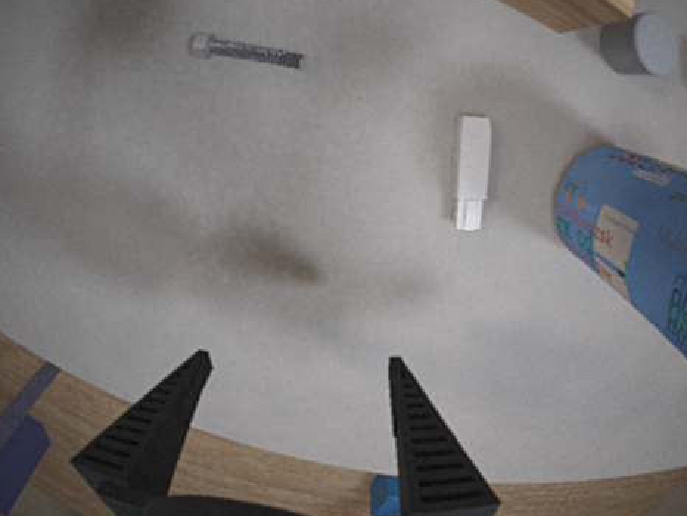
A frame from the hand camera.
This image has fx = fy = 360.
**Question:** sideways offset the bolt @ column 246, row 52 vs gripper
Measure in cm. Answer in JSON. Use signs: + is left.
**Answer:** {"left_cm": 2.2}

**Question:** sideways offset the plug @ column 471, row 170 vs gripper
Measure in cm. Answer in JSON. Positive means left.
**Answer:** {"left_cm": -7.7}

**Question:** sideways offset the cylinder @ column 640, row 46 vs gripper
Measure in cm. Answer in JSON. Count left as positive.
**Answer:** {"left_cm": -15.4}

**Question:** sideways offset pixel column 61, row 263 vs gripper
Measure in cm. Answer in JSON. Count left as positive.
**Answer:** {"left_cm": 17.4}

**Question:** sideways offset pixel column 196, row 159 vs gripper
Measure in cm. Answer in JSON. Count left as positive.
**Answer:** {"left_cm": 5.4}

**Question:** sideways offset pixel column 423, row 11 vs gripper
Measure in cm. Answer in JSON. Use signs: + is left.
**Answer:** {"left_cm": -5.5}

